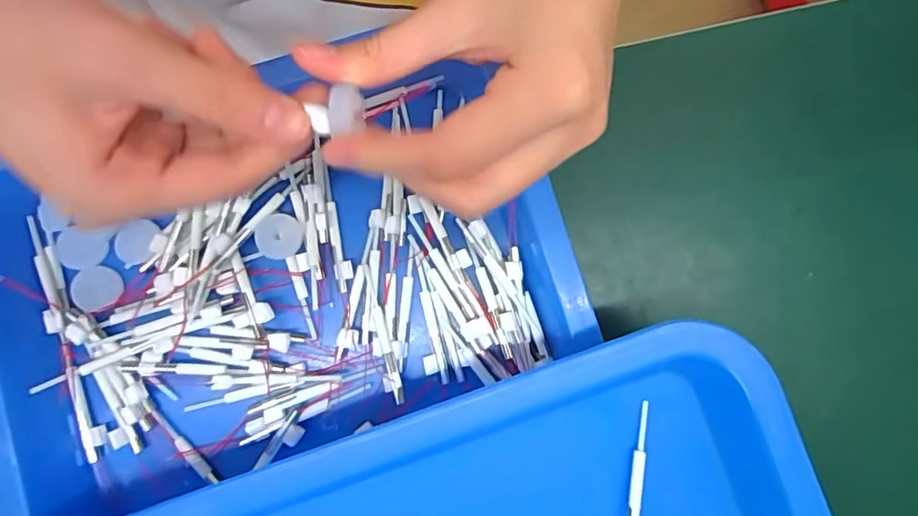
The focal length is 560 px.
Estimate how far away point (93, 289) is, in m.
0.26
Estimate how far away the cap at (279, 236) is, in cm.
26.5
